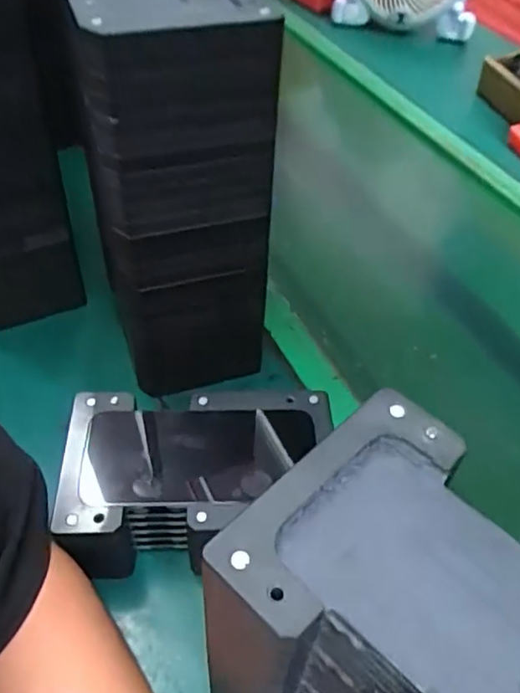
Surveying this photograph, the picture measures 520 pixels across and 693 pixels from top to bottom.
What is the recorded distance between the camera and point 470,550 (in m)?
0.222

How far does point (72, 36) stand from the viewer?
1.109ft

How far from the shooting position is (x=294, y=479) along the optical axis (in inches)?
9.14

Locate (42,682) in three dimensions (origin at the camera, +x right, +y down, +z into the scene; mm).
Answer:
(-116, 179, 317)

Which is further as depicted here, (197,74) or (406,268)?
(406,268)

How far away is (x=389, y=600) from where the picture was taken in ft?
0.680

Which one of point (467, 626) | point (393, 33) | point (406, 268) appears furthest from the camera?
point (393, 33)

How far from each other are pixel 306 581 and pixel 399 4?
1320 millimetres

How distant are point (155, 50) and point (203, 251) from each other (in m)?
0.150

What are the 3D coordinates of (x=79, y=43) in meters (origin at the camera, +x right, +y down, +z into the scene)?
(-0.098, -0.165, 0.335)

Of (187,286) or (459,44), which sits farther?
(459,44)

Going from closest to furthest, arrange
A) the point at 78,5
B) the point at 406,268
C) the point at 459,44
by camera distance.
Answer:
1. the point at 78,5
2. the point at 406,268
3. the point at 459,44

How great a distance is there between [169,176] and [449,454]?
24.7 cm

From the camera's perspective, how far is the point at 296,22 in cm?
100.0

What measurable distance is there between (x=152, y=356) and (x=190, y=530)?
159mm

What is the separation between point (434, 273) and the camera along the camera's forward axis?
70.0 cm

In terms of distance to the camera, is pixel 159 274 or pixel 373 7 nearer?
pixel 159 274

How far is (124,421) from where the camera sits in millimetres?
436

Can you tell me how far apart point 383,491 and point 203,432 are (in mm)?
210

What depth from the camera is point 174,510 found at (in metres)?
0.396

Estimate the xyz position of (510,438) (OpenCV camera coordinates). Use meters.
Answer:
(0.256, 0.094, 0.620)

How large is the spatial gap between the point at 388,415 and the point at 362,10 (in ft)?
3.779

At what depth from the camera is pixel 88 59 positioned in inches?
13.41
